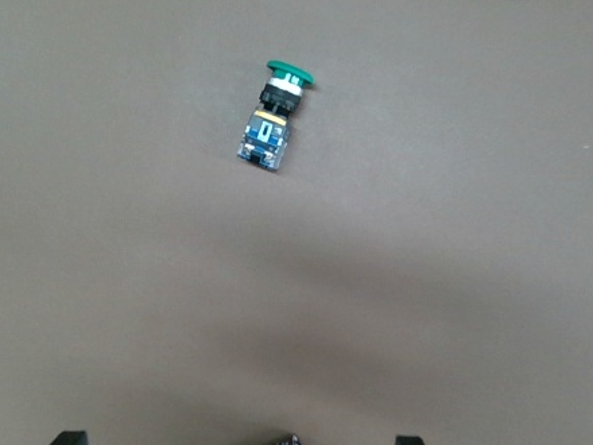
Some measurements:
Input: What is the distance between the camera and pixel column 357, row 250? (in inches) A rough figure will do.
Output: ~17in.
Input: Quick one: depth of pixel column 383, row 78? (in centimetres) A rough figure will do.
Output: ~42cm.
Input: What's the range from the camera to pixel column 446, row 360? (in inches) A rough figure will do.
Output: ~17in.
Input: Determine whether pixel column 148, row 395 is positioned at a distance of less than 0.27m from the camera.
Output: No.
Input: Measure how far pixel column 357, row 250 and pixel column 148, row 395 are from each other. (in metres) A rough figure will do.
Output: ~0.23m.
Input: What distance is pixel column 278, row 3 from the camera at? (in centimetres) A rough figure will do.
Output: ~42cm.
